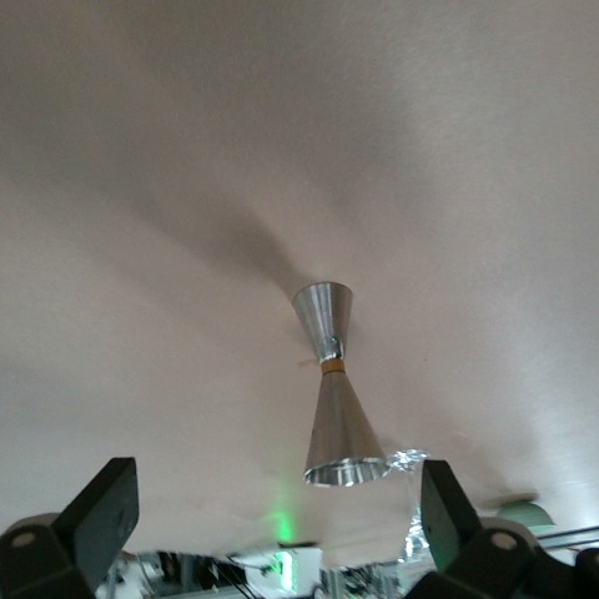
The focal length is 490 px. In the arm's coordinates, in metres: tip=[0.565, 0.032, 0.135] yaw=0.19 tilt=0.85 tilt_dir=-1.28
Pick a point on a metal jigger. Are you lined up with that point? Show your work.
Metal jigger: pixel (331, 388)
Where the gripper would land if lowered vertically: (253, 207)
Gap right in the picture ≈ 0.032 m
Gap up in the picture ≈ -0.084 m
Picture right, in the arm's axes = (cos(yaw), sin(yaw)) = (cos(0.19), sin(0.19)) = (0.982, 0.189)
Picture up, in the arm's axes = (-sin(yaw), cos(yaw)) = (-0.189, 0.982)
Move = gap right × picture right + gap up × picture up = 0.032 × (0.982, 0.189) + (-0.084) × (-0.189, 0.982) = (0.047, -0.076) m
Goal = tip + move = (0.565, 0.032) + (0.047, -0.076) = (0.612, -0.044) m
Distance to move = √(0.047² + (-0.076)²) = 0.089 m
Lined up (within 0.02 m)? 0.089 ≥ 0.02, so no
